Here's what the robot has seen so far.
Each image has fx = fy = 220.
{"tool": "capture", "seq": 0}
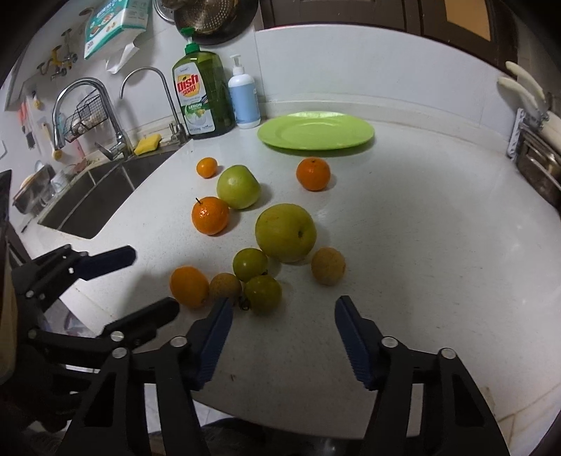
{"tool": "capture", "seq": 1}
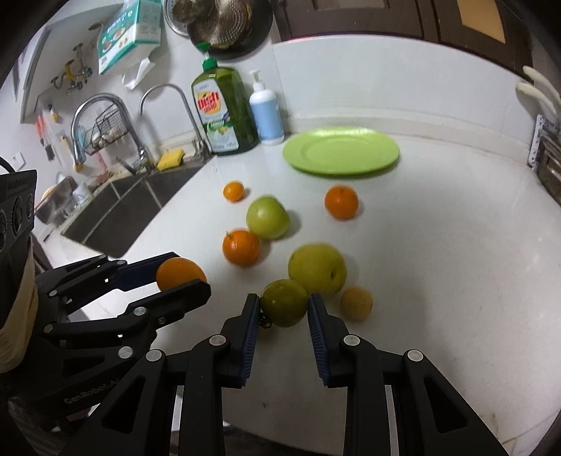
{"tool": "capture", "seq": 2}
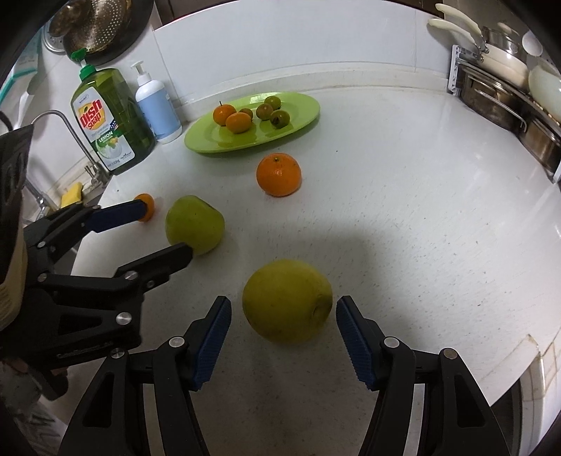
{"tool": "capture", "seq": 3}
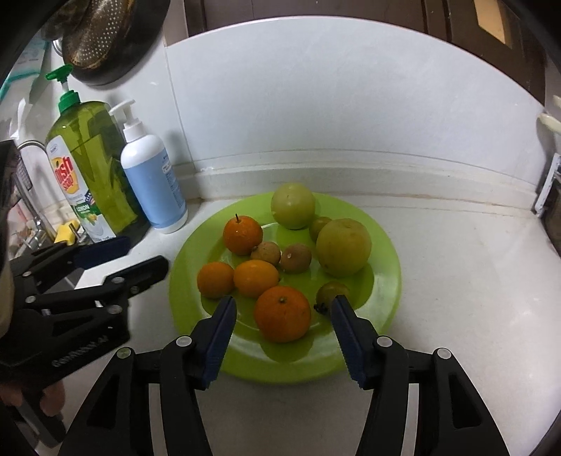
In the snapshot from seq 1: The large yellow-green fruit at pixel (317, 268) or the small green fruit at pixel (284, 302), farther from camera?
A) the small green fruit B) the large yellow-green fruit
B) the large yellow-green fruit

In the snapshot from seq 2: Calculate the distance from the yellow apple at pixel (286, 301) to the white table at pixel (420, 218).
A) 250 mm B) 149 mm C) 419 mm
B) 149 mm

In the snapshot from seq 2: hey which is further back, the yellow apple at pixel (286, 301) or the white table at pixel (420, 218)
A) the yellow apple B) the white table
B) the white table

